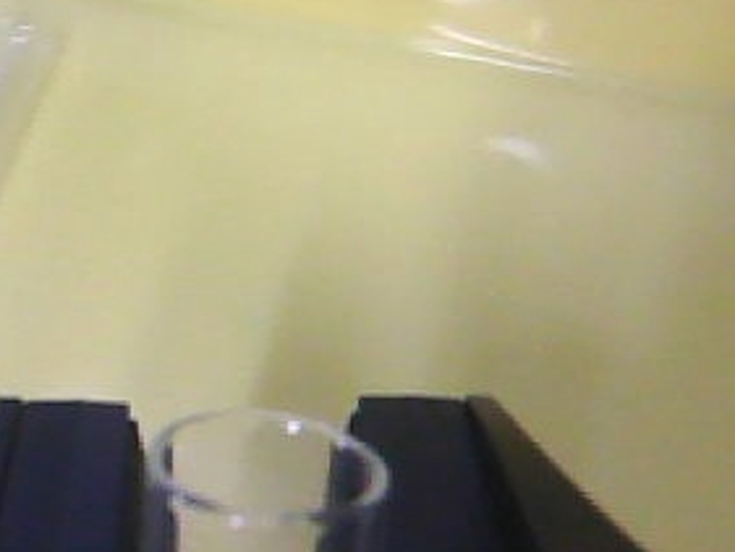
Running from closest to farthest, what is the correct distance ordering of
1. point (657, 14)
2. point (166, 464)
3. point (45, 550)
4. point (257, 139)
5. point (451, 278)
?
point (45, 550) → point (166, 464) → point (657, 14) → point (451, 278) → point (257, 139)

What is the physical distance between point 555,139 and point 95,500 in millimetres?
102

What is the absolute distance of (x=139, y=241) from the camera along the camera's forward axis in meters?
0.208

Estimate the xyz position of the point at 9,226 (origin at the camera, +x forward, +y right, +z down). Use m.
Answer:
(0.223, -0.063, -0.008)

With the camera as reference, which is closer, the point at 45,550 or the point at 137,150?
the point at 45,550

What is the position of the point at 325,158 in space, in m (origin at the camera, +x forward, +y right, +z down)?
(0.195, -0.006, -0.018)

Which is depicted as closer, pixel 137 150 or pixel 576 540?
pixel 576 540

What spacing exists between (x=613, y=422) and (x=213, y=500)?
0.232ft

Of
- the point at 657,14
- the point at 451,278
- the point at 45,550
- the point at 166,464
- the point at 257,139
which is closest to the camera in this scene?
the point at 45,550

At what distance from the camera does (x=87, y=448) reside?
3.91 inches

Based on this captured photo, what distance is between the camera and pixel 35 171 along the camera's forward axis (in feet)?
0.731

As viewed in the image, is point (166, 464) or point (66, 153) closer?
point (166, 464)

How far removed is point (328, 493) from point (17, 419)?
26 millimetres

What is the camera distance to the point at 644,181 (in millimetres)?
172

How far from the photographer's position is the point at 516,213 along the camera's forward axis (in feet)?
0.587

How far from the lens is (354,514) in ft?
0.320

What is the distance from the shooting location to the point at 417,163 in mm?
188

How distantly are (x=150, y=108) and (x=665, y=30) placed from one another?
0.295 feet

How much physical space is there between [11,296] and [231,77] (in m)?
0.054

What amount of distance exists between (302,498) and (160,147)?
116mm

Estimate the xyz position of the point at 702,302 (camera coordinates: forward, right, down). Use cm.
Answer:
(16.5, 4.1, 0.3)

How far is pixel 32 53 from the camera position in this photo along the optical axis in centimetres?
23.0

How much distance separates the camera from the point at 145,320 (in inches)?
8.03
